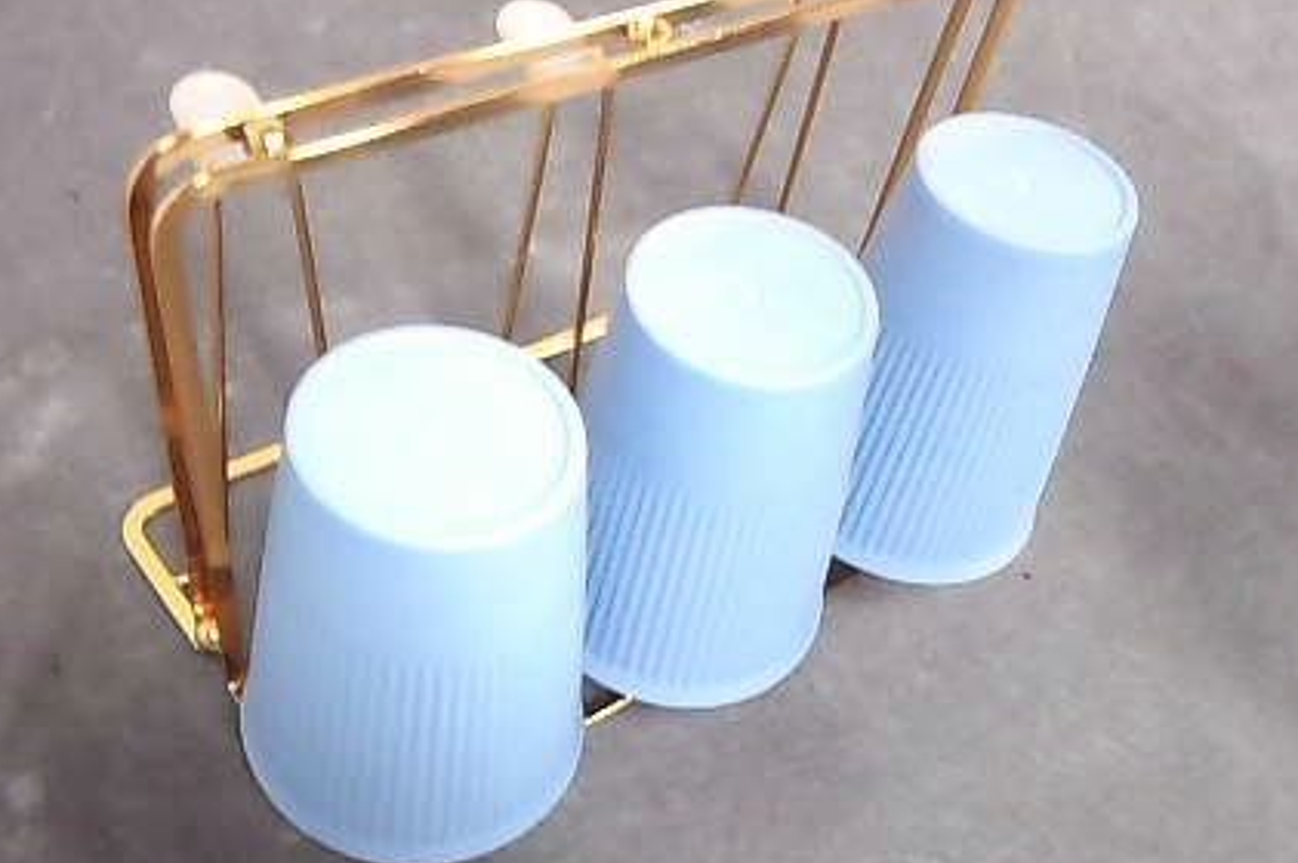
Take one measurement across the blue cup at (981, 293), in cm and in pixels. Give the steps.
Real size ≈ 12.6 cm
Edge pixels: (887, 578), (1039, 122)
Apparent size = √((1039 - 887)² + (578 - 122)²) = 481 px
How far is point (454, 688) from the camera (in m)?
0.273
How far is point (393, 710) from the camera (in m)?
0.275
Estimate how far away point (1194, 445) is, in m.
0.522
